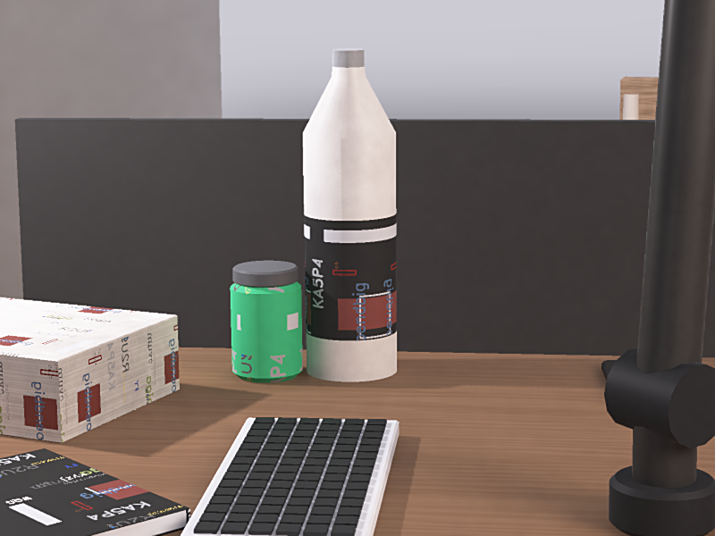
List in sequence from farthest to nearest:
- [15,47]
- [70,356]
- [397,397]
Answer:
[15,47] > [397,397] > [70,356]

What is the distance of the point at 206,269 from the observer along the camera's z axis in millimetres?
2119

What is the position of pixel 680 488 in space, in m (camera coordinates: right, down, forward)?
(0.226, 0.154, 1.217)

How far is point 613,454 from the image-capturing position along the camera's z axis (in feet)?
4.641

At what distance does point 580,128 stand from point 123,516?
97.0 cm

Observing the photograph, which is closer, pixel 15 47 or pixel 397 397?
pixel 397 397

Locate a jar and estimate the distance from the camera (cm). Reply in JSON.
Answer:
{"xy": [266, 322], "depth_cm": 163.1}

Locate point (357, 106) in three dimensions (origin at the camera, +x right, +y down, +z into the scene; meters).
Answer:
(0.000, -0.150, 1.615)

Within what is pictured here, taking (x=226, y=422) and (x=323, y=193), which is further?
(x=323, y=193)

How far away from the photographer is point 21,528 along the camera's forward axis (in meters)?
1.207

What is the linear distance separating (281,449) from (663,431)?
32.6cm

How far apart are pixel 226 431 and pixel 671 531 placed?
438mm

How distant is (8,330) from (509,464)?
0.475 metres

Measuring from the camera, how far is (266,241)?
6.901 ft

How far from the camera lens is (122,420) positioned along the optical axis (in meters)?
1.527

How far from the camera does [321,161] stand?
161.8 cm

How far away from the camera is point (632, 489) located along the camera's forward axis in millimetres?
1217

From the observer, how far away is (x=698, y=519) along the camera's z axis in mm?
1210
